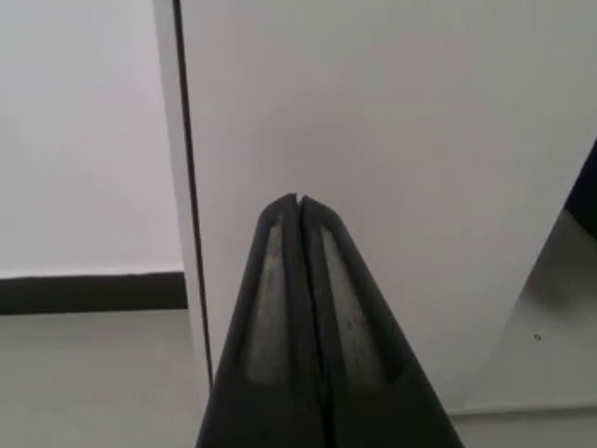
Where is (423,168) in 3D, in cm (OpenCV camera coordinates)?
(6.7, -3.0, 30.8)

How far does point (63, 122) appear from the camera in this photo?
0.555 metres

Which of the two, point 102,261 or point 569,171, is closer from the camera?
point 569,171

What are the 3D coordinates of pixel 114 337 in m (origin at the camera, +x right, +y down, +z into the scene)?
(-0.236, 0.145, 0.693)

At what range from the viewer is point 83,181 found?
60.4 centimetres

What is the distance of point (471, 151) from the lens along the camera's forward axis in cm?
30.6

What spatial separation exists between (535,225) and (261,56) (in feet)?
0.681

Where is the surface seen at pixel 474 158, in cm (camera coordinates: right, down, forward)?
(9.4, -3.5, 31.0)

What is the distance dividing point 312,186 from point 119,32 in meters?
0.308

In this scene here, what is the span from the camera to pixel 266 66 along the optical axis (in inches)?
9.84

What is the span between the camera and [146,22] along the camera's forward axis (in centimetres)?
49.9

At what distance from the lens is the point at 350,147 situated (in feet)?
0.949

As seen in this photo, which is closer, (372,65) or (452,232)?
(372,65)

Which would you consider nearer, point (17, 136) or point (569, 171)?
point (569, 171)

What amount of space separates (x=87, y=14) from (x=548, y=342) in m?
0.549

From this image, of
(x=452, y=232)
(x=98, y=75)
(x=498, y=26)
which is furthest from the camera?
(x=98, y=75)

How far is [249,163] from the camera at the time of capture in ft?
0.924

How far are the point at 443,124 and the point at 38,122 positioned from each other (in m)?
0.431

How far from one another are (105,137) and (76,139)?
3.0 centimetres

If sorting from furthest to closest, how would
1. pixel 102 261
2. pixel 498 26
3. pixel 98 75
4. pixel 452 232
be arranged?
pixel 102 261 > pixel 98 75 > pixel 452 232 > pixel 498 26

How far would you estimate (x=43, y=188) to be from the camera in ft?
1.978

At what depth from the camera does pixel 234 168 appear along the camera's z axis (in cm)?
28.1

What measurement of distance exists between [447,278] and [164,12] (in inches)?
9.68
